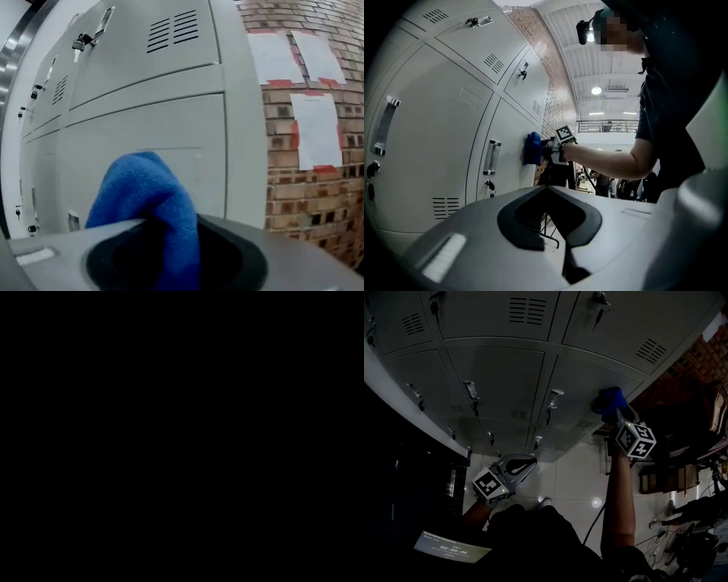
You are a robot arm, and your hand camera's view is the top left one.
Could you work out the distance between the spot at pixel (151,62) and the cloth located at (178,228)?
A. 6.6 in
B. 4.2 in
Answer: A
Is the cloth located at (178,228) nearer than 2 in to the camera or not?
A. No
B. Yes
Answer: A
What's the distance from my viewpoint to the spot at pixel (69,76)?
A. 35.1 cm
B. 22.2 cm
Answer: B
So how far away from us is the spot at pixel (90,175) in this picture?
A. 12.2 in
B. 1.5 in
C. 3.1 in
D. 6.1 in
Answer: D
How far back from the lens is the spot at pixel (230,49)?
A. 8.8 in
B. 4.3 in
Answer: B
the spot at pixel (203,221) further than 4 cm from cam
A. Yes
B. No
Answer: A
